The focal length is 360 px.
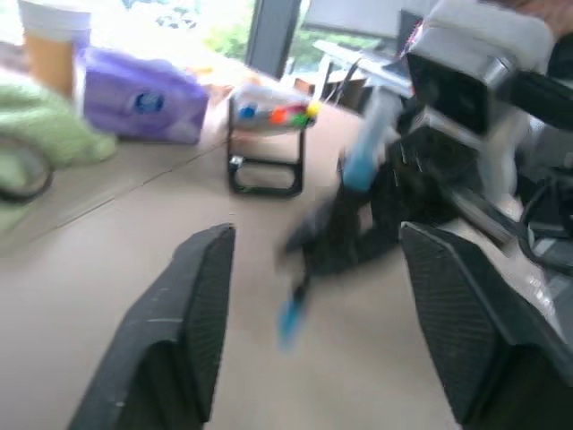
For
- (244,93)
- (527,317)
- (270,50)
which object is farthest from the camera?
(270,50)

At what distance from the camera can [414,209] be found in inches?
6.60

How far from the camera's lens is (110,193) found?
291 mm

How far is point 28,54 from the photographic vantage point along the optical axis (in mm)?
353

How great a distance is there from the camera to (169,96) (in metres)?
0.345

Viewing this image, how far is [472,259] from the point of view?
72 mm

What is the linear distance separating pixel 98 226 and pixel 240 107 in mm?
157

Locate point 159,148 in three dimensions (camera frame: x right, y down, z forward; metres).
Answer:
(-0.130, -0.072, 0.365)

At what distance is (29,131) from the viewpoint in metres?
0.254

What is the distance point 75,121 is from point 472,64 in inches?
11.38

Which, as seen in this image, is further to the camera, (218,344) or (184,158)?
(184,158)

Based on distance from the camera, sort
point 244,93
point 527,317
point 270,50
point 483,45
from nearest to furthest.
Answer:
point 527,317
point 483,45
point 244,93
point 270,50

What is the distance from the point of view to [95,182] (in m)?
0.296

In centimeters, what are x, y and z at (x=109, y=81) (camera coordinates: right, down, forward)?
(-15.7, -12.1, 31.2)

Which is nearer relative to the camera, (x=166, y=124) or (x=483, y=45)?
(x=483, y=45)

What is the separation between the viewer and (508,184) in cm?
19.3

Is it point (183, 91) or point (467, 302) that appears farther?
point (183, 91)

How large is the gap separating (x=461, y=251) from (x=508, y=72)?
9.6 centimetres

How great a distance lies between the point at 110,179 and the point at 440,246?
295 mm

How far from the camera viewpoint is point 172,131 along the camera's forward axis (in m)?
0.370

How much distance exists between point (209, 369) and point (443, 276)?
2.11 inches

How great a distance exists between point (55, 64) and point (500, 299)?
1.428 feet

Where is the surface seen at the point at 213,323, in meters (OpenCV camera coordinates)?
(-0.015, 0.023, 0.076)
